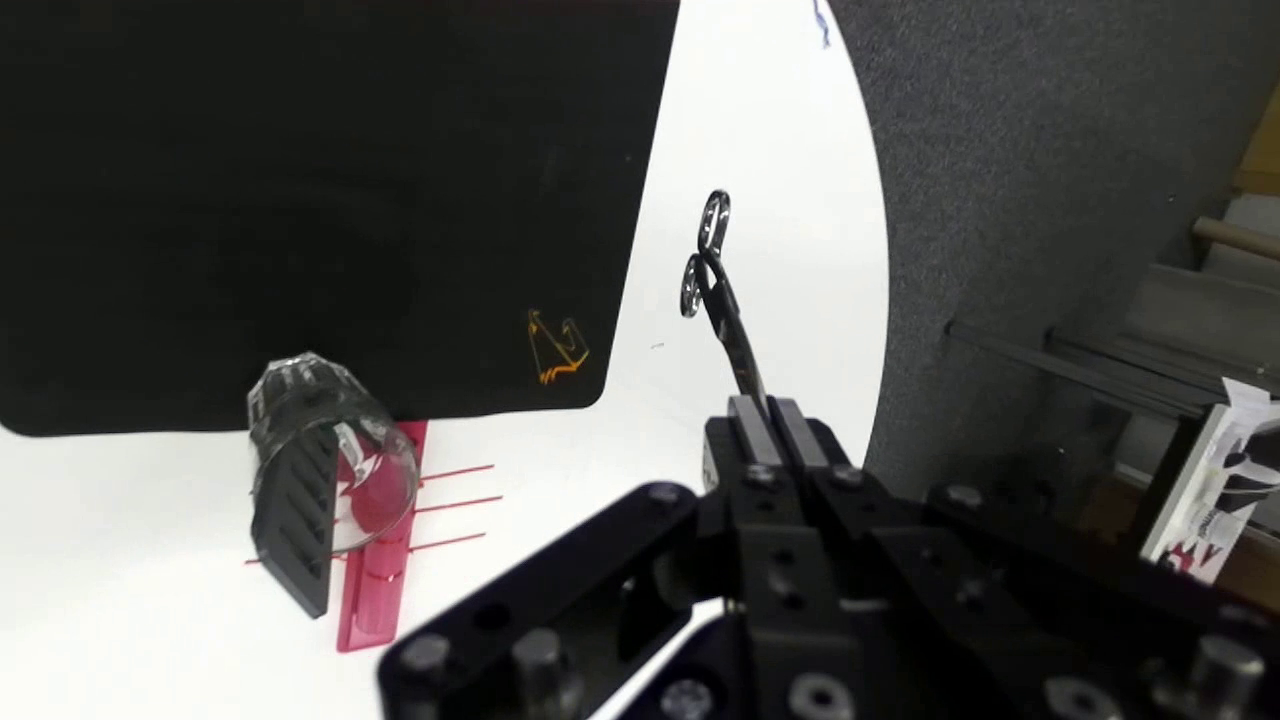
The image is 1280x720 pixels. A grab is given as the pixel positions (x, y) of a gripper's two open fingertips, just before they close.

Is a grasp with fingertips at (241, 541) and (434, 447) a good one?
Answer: Yes

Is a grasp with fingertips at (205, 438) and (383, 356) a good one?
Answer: No

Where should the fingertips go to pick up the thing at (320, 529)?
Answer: [[253, 571], [356, 564]]

